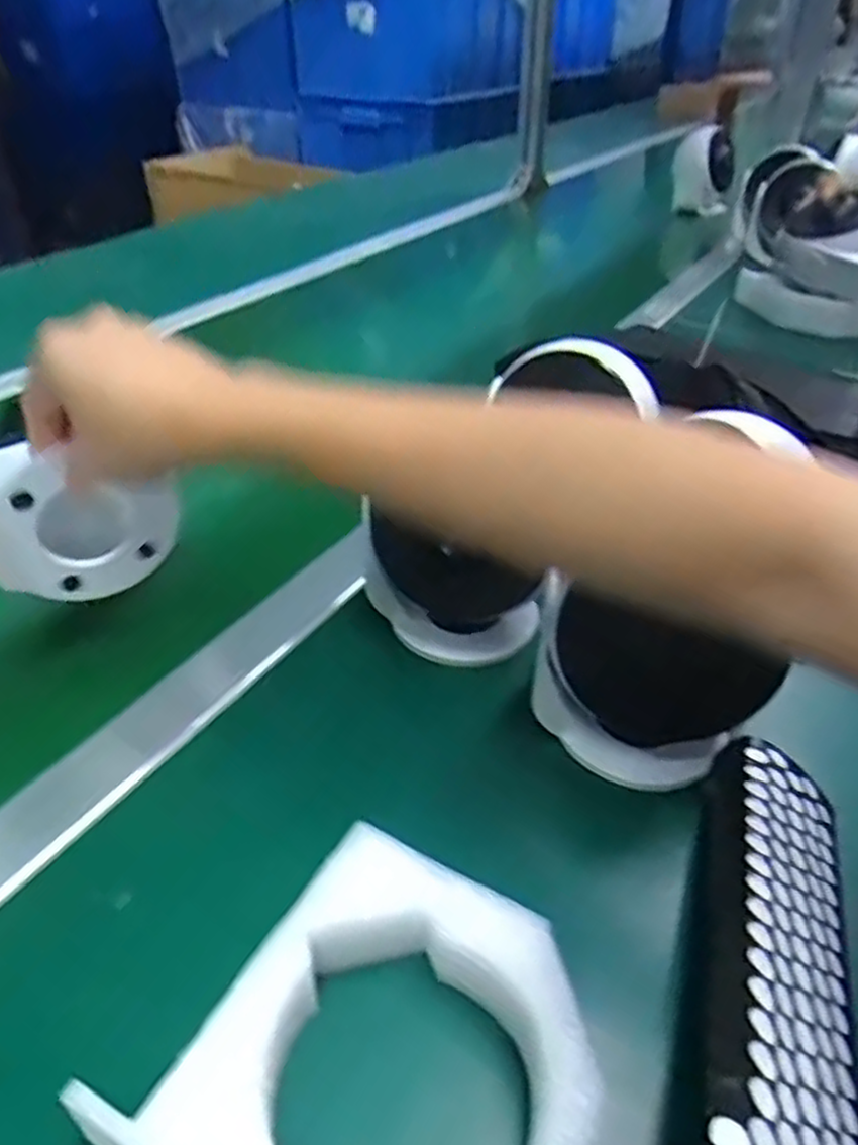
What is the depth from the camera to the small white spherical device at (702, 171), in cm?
119.9
